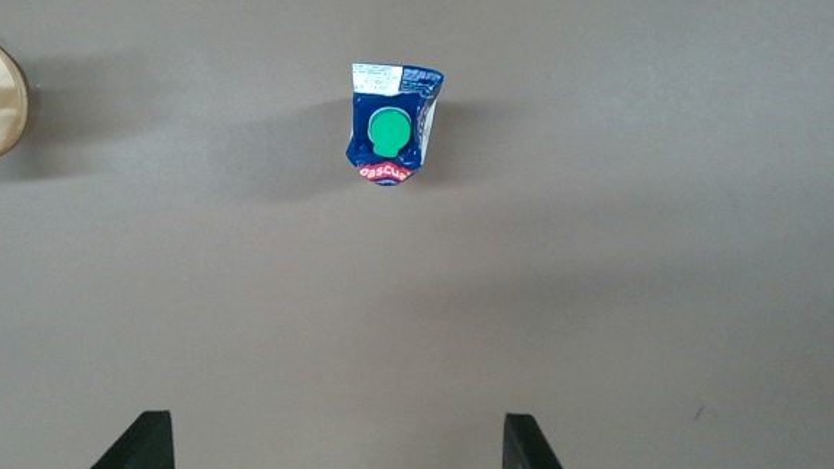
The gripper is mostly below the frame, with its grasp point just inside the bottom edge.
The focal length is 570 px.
Straight-line range from the fingertips to the green cap located at column 390, row 124: 29.8cm.
